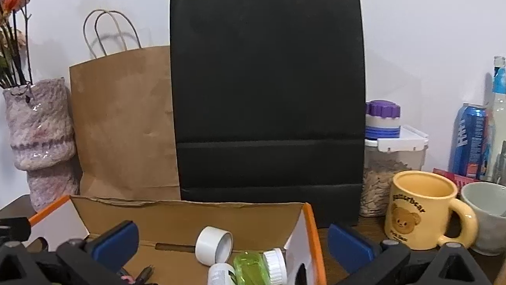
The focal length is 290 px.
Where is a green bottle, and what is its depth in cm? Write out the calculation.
Pixel: (253, 284)
Edges: (236, 280), (269, 275)
Apparent size = sqrt((269 - 236)**2 + (280 - 275)**2) = 33 px
Physical size ~ 3.2 cm
Depth = focal length * physical size / apparent size = 290 * 3.2 / 33 = 28.1 cm
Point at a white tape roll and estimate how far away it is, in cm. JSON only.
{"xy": [214, 244], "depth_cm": 30.5}
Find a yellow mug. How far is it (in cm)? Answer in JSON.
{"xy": [423, 201], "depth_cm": 29.1}
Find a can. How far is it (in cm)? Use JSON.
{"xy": [473, 117], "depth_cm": 39.4}
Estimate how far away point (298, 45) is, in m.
0.34
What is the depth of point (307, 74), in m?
0.35
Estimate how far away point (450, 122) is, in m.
0.45
